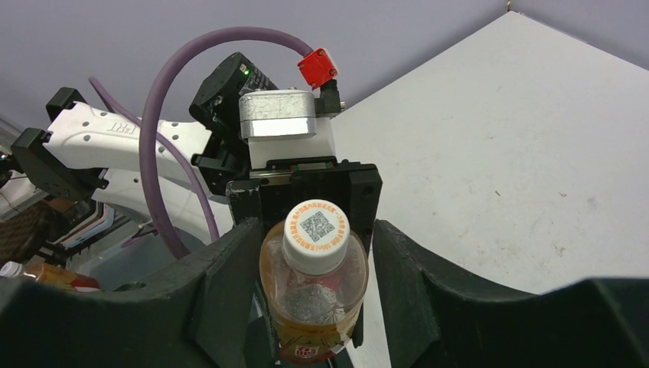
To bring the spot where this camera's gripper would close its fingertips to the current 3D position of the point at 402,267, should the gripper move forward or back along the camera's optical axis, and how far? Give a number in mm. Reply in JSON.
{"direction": "back", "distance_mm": 55}

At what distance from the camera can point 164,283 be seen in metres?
0.076

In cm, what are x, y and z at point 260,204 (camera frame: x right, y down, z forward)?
(-4.1, 1.4, 22.1)

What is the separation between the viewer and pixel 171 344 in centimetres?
6.2

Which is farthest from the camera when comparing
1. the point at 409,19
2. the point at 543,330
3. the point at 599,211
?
the point at 409,19

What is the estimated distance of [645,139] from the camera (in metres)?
0.523

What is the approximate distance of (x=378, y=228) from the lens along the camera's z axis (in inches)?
5.37

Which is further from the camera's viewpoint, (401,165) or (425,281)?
(401,165)

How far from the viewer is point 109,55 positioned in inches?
22.75

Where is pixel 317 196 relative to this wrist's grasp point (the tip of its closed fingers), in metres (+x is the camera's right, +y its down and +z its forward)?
(0.000, -0.009, 0.089)

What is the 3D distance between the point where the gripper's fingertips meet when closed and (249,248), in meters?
0.035

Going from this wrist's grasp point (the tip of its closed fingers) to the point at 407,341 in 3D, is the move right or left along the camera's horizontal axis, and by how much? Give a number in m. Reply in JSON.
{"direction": "right", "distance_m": 0.026}

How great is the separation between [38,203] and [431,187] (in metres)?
1.540

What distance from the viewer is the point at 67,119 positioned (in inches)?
14.39

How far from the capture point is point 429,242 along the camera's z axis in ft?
1.842

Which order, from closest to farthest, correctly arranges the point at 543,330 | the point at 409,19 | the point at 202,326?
the point at 543,330 < the point at 202,326 < the point at 409,19

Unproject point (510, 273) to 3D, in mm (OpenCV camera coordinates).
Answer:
(280, 133, 490)

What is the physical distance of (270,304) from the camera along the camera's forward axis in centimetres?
18.0

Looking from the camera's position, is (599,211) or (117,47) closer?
(599,211)

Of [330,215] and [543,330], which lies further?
[330,215]

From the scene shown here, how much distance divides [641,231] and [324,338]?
20.33 inches

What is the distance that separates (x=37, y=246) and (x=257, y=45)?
1.177 metres

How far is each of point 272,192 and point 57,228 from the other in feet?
3.205

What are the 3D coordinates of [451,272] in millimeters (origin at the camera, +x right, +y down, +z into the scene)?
(34, 23, 86)

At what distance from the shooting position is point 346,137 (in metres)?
0.775

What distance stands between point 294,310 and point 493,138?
59.1 cm

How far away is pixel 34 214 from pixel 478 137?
5.408 ft
